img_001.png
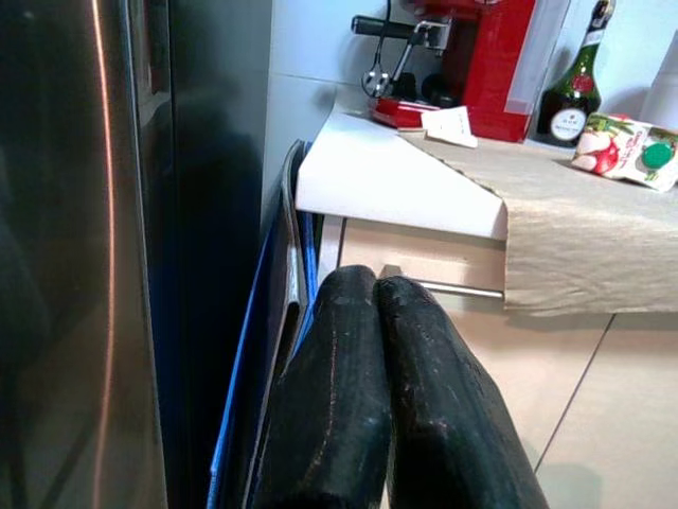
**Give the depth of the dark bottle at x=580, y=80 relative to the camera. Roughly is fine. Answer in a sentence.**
From the lens, the dark bottle at x=580, y=80 is about 73 cm away.

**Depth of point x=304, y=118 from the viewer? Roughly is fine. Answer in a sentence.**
From where the picture was taken, point x=304, y=118 is about 87 cm away.

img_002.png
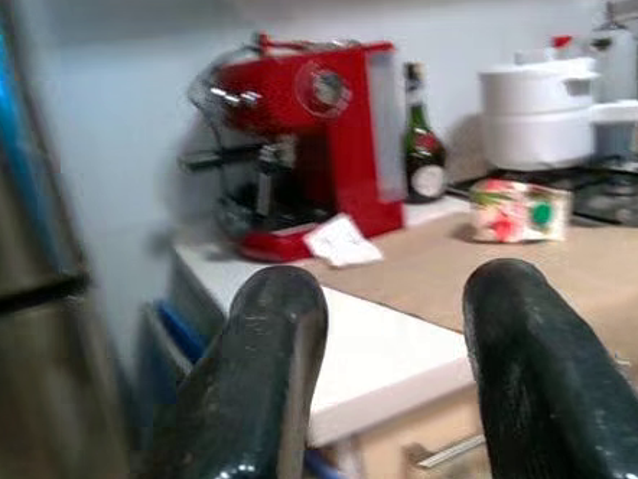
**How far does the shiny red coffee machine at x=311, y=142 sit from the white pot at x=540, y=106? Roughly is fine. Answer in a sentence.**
The white pot at x=540, y=106 and the shiny red coffee machine at x=311, y=142 are 37 cm apart.

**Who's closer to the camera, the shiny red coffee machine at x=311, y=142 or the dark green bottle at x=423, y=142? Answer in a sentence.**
Out of the shiny red coffee machine at x=311, y=142 and the dark green bottle at x=423, y=142, closest to the camera is the shiny red coffee machine.

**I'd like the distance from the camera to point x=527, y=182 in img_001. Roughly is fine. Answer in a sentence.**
The distance between the lens and point x=527, y=182 in img_001 is 43 cm.

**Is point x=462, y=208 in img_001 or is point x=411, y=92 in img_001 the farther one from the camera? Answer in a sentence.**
Between point x=411, y=92 in img_001 and point x=462, y=208 in img_001, the one that lies farther from the camera is point x=411, y=92 in img_001.

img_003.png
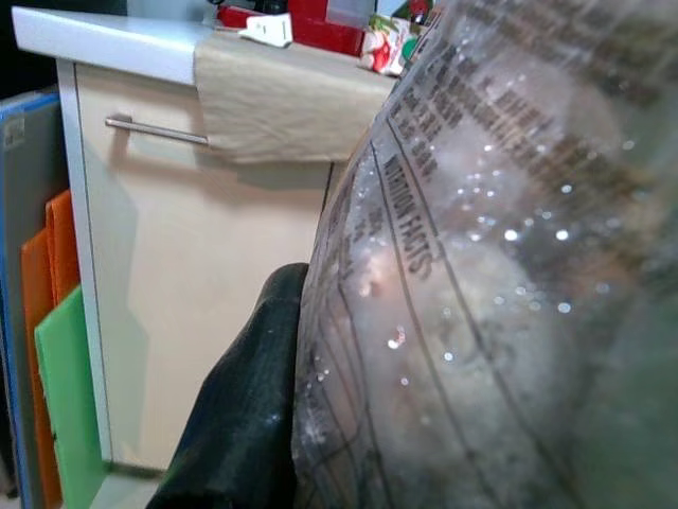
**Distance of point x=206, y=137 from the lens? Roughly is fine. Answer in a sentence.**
Point x=206, y=137 sits 44 cm from the camera.

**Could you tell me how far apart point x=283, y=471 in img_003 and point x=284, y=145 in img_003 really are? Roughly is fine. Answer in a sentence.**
The 3D distance between point x=283, y=471 in img_003 and point x=284, y=145 in img_003 comes to 39 cm.

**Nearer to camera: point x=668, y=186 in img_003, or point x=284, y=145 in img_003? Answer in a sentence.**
Weighing point x=668, y=186 in img_003 against point x=284, y=145 in img_003 for camera distance, the nearer is point x=668, y=186 in img_003.

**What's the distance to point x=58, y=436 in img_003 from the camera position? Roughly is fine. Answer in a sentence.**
Point x=58, y=436 in img_003 has a depth from the camera of 60 cm.

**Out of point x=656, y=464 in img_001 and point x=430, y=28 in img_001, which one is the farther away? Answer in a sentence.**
Of the pair point x=656, y=464 in img_001 and point x=430, y=28 in img_001, the one farther out is point x=430, y=28 in img_001.

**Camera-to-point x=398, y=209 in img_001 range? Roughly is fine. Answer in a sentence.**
Point x=398, y=209 in img_001 lies at roughly 36 cm from the camera.

